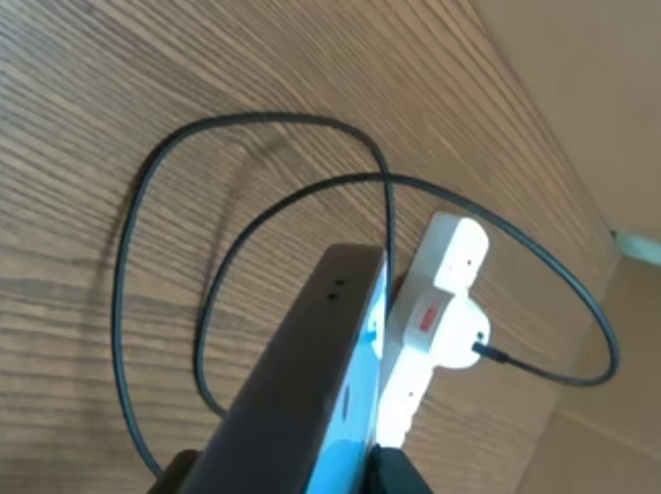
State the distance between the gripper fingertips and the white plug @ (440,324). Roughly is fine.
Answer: about 0.37 m
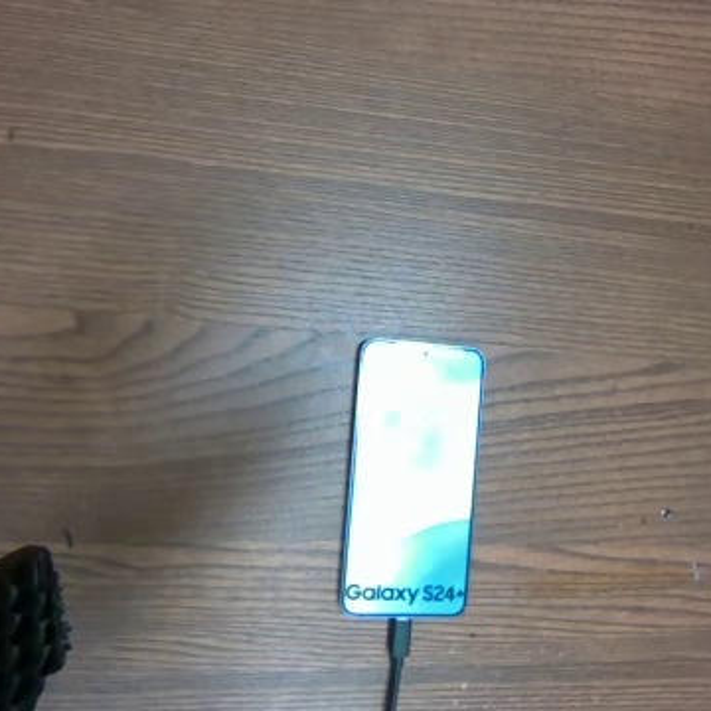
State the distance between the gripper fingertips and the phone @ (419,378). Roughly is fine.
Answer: about 0.28 m
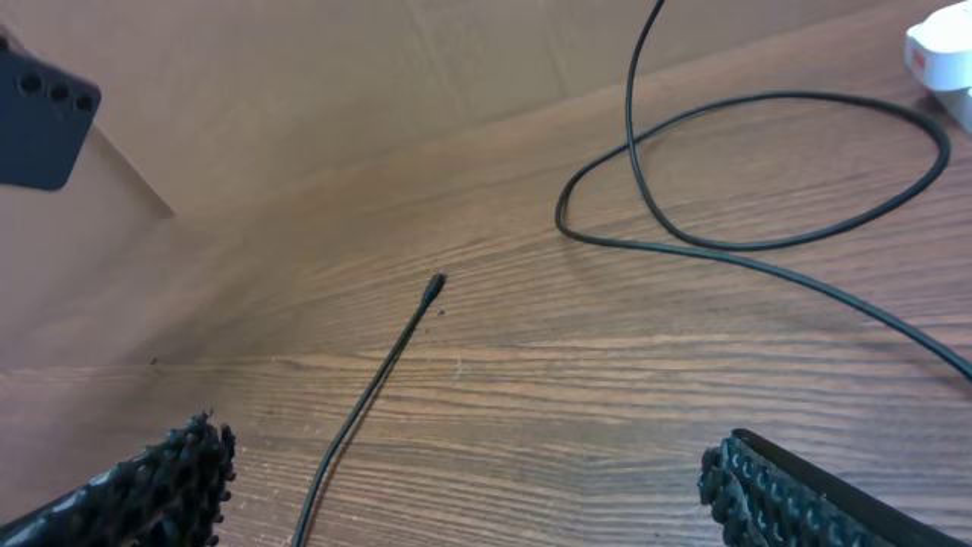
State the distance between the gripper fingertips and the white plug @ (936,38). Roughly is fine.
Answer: about 0.36 m
